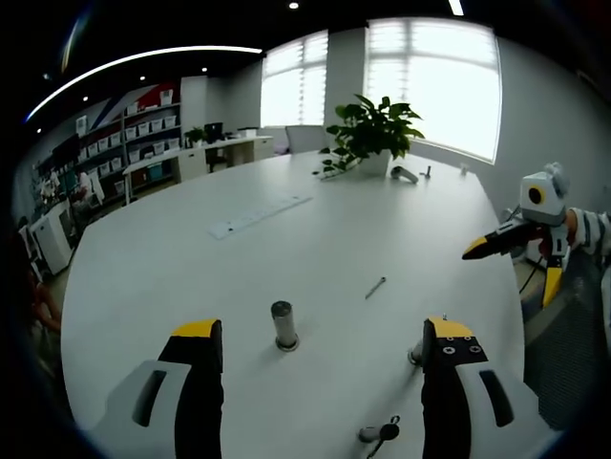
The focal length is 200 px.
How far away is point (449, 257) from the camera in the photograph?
0.340 meters

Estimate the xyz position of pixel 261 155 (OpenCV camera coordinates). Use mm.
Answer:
(-933, -1258, 2979)

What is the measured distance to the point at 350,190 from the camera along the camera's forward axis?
639mm

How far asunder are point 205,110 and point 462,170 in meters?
5.597

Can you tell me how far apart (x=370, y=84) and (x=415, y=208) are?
96.47 inches

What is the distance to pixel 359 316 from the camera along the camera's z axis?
0.235m

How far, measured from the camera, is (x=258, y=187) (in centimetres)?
64.1

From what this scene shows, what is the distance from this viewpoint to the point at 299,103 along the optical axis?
2.953 meters

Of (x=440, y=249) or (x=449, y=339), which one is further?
(x=440, y=249)

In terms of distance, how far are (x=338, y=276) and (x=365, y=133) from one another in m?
0.674

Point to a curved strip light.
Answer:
[148, 54]

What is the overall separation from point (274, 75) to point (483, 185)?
4021 millimetres

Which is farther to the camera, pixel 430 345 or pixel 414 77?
pixel 414 77

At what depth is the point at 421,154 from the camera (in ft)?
6.696

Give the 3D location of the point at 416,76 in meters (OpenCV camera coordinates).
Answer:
(1.161, -1.876, 1.642)

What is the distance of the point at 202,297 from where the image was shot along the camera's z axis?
24.1 centimetres

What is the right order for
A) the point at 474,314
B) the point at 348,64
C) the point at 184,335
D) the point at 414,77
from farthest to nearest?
the point at 348,64 > the point at 414,77 > the point at 474,314 > the point at 184,335

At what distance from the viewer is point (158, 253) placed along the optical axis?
31.2 cm
